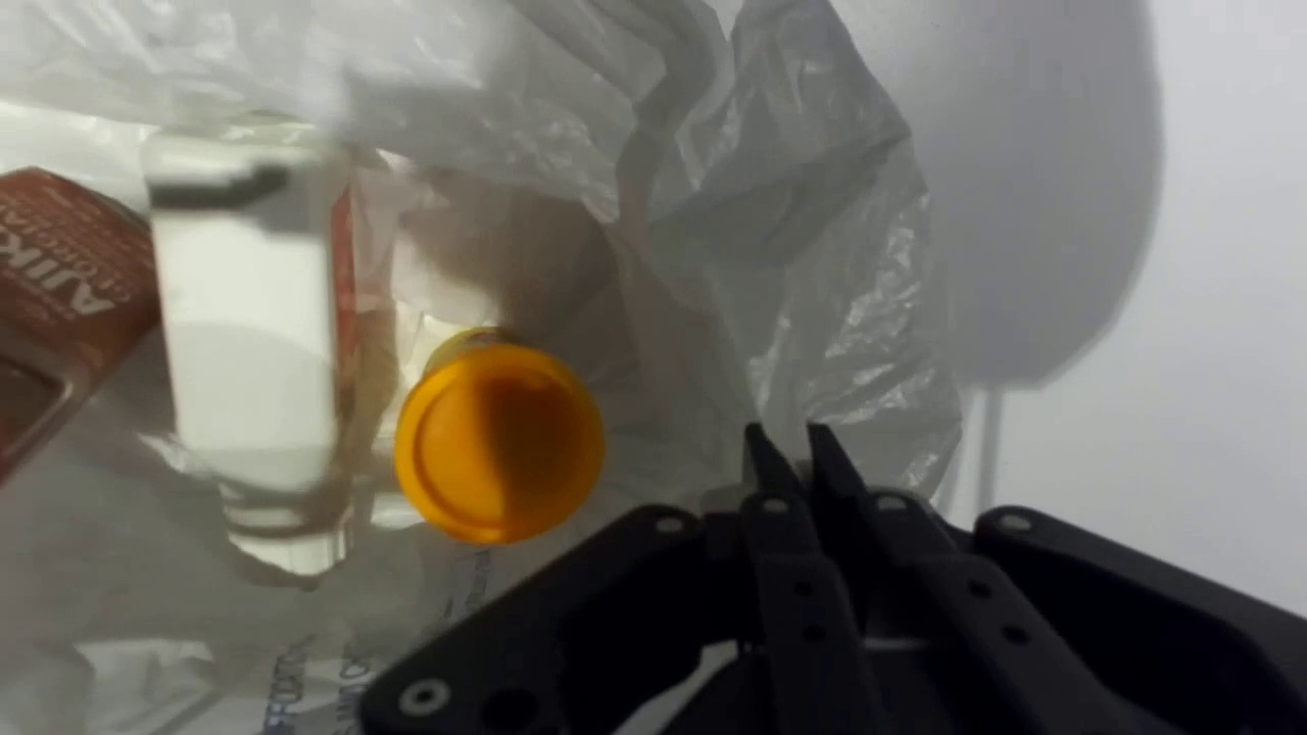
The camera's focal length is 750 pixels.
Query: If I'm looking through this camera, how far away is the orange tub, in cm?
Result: 18.3 centimeters.
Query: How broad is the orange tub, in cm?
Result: 5.1 centimeters.
